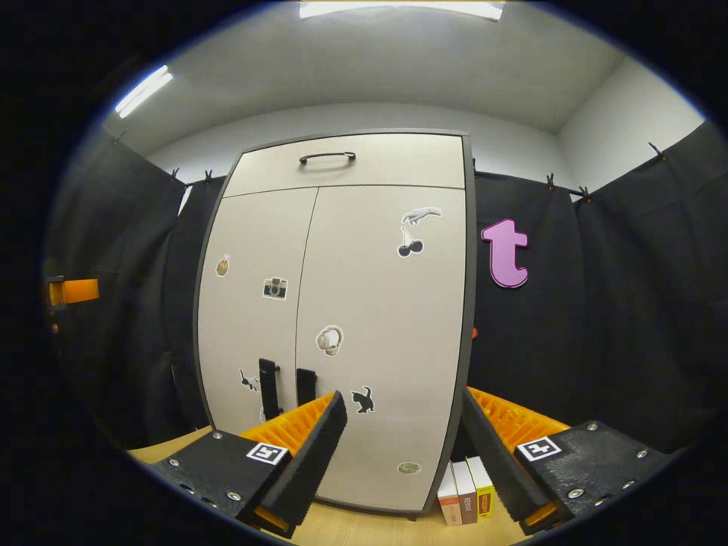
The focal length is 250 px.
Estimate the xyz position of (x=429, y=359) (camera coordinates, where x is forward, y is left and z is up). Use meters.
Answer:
(0.307, -0.088, -0.137)

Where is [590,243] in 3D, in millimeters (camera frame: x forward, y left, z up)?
(601, -838, 140)

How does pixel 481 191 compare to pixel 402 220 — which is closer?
pixel 402 220

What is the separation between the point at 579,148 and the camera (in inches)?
33.37

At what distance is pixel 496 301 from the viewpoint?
26.00 inches

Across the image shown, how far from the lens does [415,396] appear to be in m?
0.300

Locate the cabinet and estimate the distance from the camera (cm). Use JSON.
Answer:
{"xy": [338, 318], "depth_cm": 34.1}

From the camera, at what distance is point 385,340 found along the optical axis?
32.3 cm

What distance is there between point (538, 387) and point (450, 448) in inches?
21.07

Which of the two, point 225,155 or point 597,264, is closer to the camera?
point 597,264

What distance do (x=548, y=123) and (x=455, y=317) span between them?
6.201 ft

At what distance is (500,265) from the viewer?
67.5 cm

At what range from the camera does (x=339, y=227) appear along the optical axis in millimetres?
368

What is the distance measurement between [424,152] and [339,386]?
0.463 m

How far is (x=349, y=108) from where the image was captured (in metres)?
1.430

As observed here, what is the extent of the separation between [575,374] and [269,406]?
36.81 inches

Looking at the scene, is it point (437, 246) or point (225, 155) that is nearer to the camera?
point (437, 246)

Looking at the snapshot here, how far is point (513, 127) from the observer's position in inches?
44.69
